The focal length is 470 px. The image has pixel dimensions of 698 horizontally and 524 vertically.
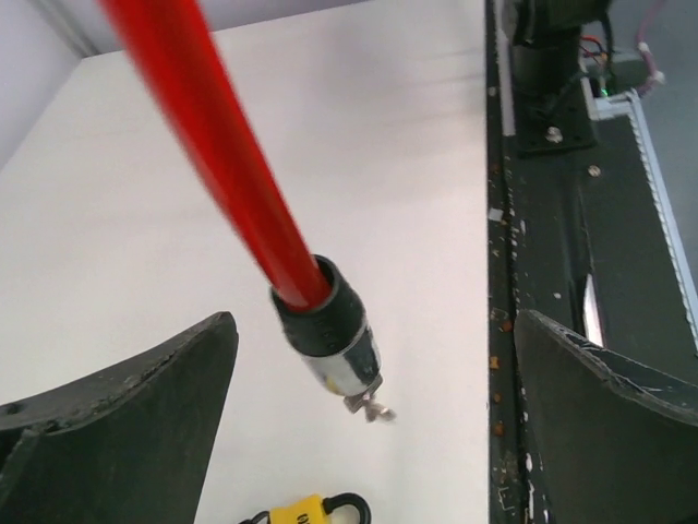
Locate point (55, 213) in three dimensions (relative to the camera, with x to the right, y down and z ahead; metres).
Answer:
(-0.373, -0.062, 0.622)

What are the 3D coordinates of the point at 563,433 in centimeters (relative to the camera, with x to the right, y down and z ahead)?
(5.0, 4.0, 10.5)

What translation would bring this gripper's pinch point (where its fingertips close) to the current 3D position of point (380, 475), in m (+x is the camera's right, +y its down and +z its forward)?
(0.014, 0.132, 0.179)

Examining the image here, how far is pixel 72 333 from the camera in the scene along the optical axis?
49.5 cm

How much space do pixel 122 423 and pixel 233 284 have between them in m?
0.388

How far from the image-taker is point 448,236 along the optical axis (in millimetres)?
422

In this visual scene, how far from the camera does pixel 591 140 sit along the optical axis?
1.379 ft

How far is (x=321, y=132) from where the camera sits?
0.555 metres

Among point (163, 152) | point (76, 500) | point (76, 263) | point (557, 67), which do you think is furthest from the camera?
point (163, 152)

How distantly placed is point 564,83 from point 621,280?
0.704 ft

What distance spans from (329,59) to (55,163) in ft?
1.370

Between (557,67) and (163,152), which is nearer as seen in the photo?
(557,67)

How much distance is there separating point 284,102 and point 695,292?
0.499m

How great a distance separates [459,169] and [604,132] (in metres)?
0.139

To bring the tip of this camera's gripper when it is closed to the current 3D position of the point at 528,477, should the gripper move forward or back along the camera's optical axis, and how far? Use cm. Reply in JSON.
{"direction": "forward", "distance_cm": 14.9}

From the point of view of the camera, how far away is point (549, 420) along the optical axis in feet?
0.374

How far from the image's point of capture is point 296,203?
50.3 centimetres

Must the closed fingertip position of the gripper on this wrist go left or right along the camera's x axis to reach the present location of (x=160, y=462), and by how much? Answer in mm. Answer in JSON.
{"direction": "left", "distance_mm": 47}

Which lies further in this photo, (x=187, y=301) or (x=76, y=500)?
(x=187, y=301)

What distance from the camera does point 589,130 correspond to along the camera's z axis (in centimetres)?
42.7

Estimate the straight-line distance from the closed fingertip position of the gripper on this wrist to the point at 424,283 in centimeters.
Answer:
26.0

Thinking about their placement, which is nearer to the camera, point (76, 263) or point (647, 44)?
point (647, 44)

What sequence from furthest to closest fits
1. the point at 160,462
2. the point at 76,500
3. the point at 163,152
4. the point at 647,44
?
the point at 163,152
the point at 647,44
the point at 160,462
the point at 76,500

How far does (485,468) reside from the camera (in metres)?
0.310

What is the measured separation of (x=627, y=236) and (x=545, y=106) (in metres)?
0.165

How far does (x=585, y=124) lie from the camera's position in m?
0.431

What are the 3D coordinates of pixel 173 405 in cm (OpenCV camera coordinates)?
(-3.8, 3.1, 10.4)
